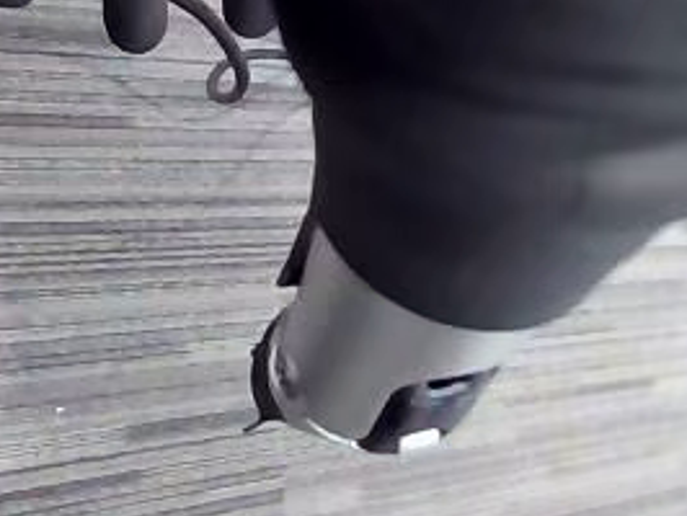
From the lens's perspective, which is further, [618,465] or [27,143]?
[618,465]

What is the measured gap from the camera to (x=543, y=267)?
10.8 centimetres

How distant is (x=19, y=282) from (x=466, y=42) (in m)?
0.618

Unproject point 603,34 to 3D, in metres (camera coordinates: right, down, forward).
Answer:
(0.022, -0.020, 0.070)

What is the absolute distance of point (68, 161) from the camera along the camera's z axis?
639 millimetres

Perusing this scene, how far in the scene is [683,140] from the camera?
0.089 metres

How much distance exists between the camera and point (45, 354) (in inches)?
25.07

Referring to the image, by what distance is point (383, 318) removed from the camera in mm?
123

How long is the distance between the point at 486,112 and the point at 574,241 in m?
0.031

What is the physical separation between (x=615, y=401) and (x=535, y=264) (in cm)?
93.0

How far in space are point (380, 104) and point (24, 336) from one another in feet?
2.010

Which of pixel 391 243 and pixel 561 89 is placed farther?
pixel 391 243

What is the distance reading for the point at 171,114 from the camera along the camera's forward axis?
26.81 inches

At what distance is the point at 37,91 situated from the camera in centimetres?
62.4

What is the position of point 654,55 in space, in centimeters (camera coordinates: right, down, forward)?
(2.7, -1.8, 7.2)

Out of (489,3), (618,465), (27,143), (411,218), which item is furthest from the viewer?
(618,465)

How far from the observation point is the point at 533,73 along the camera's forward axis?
0.073 metres

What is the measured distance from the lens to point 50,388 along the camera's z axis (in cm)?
63.9

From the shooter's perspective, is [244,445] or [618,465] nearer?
[244,445]

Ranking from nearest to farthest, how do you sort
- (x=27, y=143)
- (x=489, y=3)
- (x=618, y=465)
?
(x=489, y=3) → (x=27, y=143) → (x=618, y=465)

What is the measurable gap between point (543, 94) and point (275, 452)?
70.2 centimetres

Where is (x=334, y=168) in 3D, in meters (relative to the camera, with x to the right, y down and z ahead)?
(-0.001, -0.011, 0.096)
